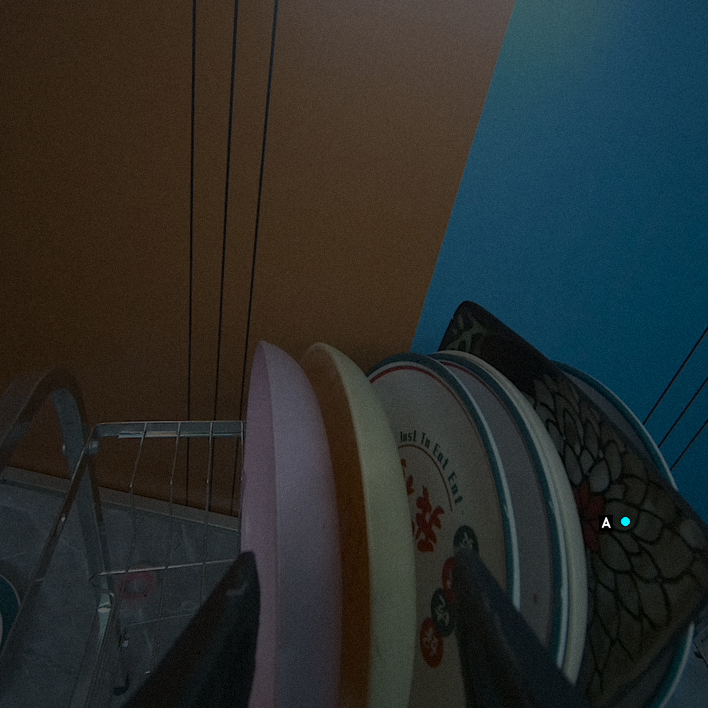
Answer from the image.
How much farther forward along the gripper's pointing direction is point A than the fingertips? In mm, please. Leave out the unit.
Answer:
57
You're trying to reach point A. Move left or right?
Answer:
right
